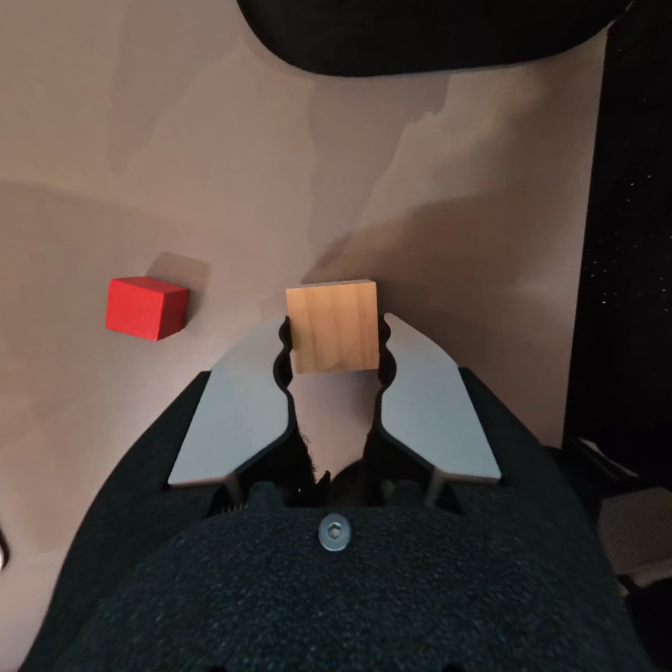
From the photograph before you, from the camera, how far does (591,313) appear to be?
16.8cm

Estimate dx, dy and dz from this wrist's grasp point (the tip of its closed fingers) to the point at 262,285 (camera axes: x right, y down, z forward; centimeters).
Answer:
(-4.1, -2.0, 1.4)

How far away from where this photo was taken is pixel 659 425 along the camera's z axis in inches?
7.26

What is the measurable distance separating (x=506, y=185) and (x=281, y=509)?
17.8 centimetres

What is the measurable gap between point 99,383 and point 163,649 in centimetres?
17.8

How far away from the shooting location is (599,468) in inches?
10.55

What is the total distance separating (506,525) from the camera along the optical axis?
54mm

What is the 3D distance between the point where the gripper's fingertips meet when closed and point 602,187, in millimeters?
159

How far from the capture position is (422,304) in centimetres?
16.4

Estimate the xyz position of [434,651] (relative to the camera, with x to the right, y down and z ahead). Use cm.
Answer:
(1.3, 4.2, 3.8)

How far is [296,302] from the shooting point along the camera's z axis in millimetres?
121

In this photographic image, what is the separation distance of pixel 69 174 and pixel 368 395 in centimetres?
19.9

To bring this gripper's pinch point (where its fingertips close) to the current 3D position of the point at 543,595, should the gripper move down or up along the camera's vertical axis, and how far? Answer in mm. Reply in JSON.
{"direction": "down", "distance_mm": 47}

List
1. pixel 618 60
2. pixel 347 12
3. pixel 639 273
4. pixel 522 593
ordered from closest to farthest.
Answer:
pixel 522 593 < pixel 347 12 < pixel 618 60 < pixel 639 273

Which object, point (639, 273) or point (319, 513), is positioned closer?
point (319, 513)

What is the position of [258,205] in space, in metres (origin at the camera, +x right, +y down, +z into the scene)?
(-0.041, -0.068, 0.148)

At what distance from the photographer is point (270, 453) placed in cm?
6.8

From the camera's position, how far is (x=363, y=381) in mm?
175

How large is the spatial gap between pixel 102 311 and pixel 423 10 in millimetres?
211

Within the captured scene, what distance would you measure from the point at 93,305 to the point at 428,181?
0.641 ft

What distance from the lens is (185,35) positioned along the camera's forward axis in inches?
5.09

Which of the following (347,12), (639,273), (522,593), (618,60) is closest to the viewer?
(522,593)

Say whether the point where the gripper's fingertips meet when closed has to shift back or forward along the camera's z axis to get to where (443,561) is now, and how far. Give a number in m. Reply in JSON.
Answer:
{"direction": "back", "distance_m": 0.098}

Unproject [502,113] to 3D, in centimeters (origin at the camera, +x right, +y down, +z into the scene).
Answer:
(8.3, -11.1, 14.0)

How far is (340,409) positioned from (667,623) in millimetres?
267

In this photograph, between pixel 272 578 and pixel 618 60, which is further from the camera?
pixel 618 60

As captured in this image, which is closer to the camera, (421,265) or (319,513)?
(319,513)
